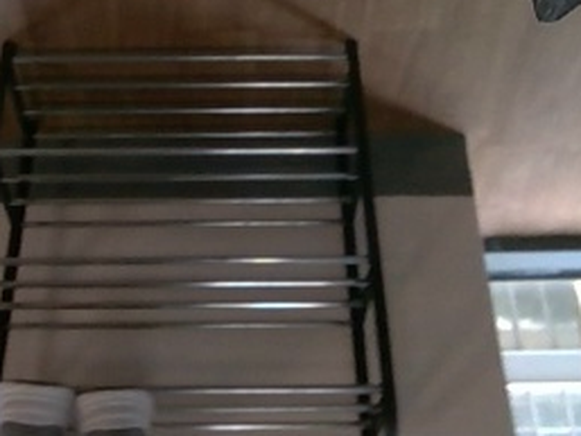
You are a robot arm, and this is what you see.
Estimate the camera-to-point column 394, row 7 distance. 3.7 feet
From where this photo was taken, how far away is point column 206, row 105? 4.2 feet
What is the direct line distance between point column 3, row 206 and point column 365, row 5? 2.0 feet
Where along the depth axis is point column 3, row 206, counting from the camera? 4.3 feet
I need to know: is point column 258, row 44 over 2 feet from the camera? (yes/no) yes
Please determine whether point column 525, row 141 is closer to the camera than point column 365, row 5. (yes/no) no
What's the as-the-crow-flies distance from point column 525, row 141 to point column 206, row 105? 1.6 feet
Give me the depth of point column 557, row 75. 4.2 feet
